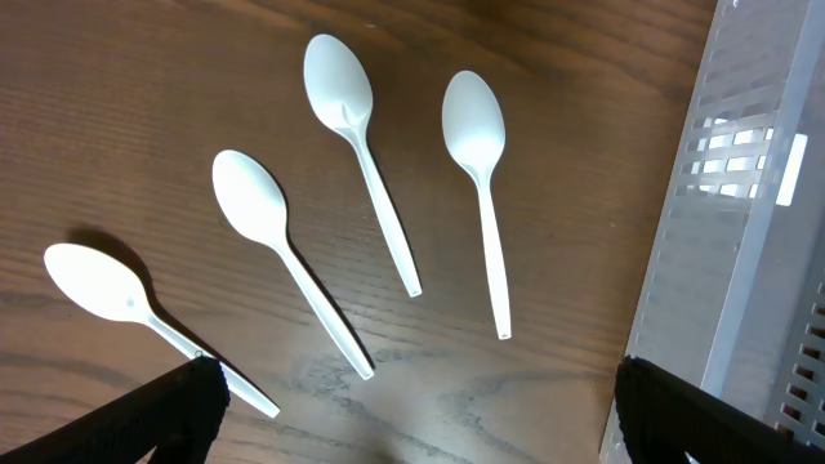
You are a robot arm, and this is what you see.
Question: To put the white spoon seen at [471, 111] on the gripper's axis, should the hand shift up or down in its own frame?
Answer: Up.

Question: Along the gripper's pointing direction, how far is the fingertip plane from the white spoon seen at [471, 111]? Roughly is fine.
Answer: Around 19 cm.

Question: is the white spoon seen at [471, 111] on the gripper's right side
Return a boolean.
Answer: True

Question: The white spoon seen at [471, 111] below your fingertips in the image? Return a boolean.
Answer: False.

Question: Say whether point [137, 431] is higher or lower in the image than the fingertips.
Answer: Lower.

